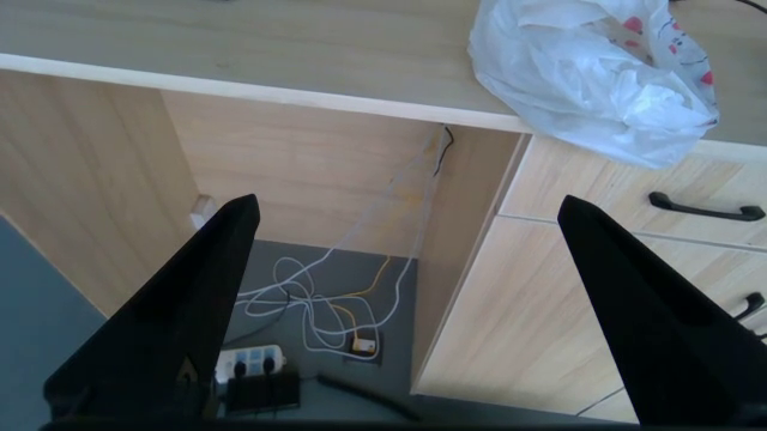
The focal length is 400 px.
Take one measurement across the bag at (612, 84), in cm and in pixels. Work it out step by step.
Physical span ≈ 25.6 cm
Endpoints: (482, 84), (712, 84)
Apparent span = 712 - 482 = 230 px
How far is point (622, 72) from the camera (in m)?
0.322
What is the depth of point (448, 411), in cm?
110.8
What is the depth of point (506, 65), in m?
0.386
